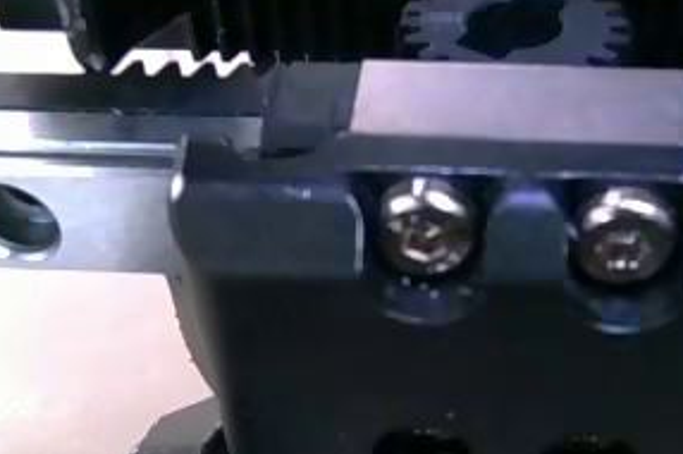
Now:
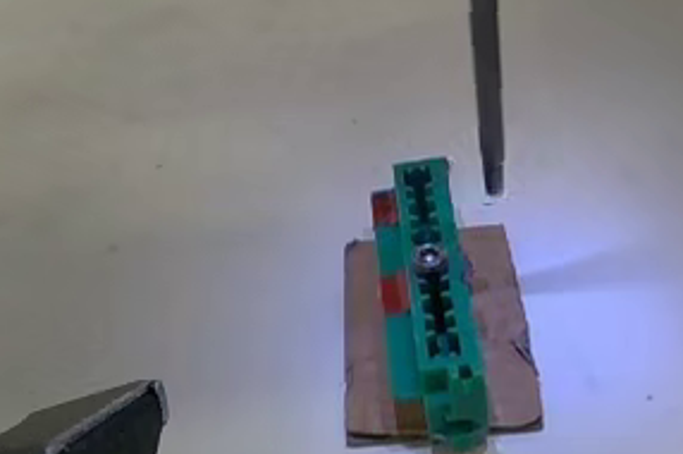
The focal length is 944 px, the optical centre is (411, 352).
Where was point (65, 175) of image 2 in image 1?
out of view
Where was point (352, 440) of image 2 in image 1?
out of view
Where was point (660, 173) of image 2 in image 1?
out of view
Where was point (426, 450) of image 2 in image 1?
out of view
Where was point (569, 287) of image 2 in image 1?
out of view
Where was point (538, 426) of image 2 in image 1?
out of view
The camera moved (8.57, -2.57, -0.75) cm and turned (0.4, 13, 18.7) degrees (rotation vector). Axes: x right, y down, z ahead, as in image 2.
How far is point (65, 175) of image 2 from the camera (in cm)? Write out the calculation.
Same point in image 1: out of view, so can't triangulate
Estimated depth ≈ 19.1 cm
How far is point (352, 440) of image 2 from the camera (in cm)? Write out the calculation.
Same point in image 1: out of view, so can't triangulate
Estimated depth ≈ 14.0 cm
